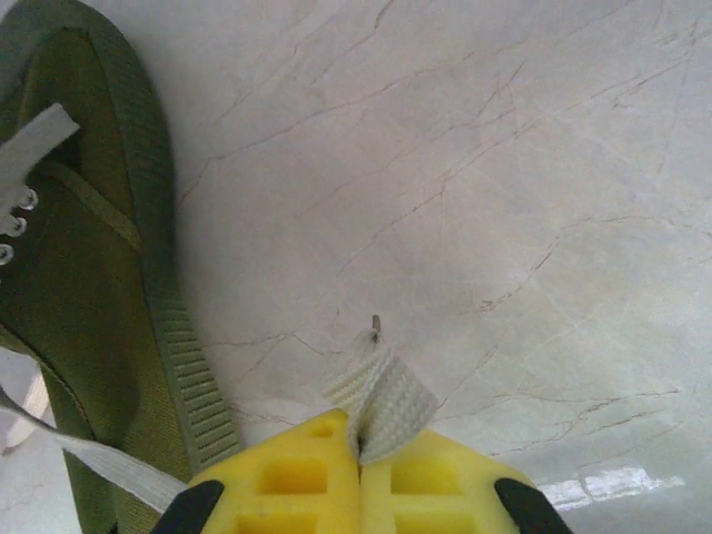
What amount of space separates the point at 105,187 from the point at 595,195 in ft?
0.565

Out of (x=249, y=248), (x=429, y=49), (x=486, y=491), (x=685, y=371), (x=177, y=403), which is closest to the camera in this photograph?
(x=486, y=491)

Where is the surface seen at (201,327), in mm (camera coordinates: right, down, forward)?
(-69, 27, 201)

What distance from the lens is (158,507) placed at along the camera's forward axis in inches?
6.08

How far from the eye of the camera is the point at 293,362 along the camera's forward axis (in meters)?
0.177

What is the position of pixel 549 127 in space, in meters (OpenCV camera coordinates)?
(0.059, -0.042, 0.129)

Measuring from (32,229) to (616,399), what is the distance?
208 millimetres

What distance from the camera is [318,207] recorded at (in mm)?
169

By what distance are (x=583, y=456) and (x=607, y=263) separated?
0.188 feet

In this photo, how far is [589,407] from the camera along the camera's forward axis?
126mm

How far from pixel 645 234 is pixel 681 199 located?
1.2 centimetres

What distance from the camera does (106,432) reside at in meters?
0.159

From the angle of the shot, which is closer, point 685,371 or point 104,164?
point 685,371

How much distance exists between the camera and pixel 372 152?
15.7 cm

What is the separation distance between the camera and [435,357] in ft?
0.486

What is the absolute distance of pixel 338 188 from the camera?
6.46 inches

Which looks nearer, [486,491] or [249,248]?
[486,491]
